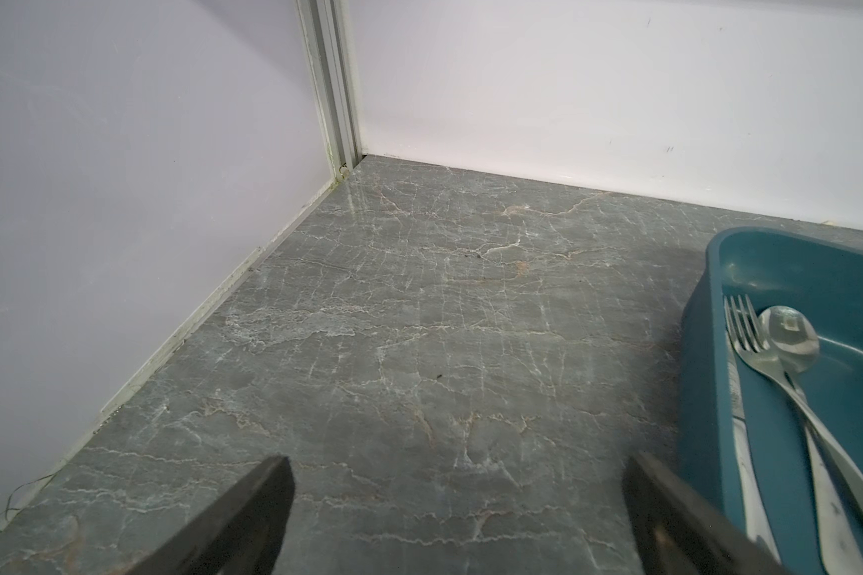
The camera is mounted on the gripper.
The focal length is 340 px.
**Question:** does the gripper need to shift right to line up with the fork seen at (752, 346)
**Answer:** Yes

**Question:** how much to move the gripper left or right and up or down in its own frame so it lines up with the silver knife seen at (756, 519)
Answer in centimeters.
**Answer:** The sideways and vertical offset from the gripper's axis to the silver knife seen at (756, 519) is 15.1 centimeters right and 8.2 centimeters down.

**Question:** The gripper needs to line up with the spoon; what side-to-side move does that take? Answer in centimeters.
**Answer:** It's 23.7 centimeters right.

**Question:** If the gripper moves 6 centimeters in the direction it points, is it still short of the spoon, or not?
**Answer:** Yes

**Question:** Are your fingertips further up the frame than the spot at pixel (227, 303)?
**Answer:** No.

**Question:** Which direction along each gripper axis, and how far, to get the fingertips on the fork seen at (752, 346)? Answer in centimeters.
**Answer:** Using the gripper's own axes, the move from the fingertips to the fork seen at (752, 346) is 21.9 centimeters right, 5.8 centimeters down and 13.3 centimeters forward.

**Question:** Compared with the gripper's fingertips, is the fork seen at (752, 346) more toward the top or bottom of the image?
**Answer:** The fork seen at (752, 346) is nearer the top of the image than the gripper's fingertips.

